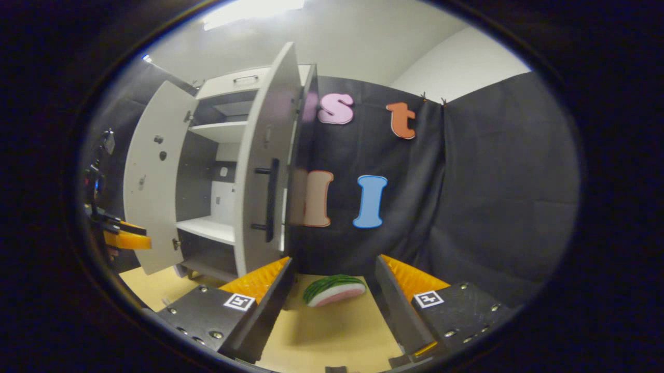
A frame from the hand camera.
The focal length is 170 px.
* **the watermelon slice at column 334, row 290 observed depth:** 0.641m.
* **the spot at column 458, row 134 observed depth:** 0.750m.
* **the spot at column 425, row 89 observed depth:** 1.141m.
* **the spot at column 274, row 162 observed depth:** 0.251m.
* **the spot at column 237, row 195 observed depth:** 0.216m.
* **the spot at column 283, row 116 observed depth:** 0.345m.
